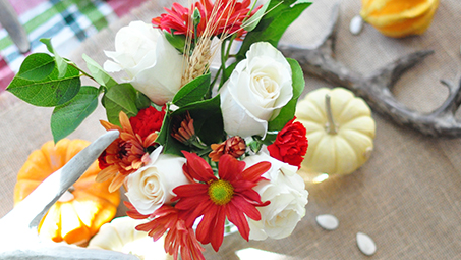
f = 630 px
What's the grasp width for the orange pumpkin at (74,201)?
9.0cm
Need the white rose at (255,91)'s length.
6.0cm
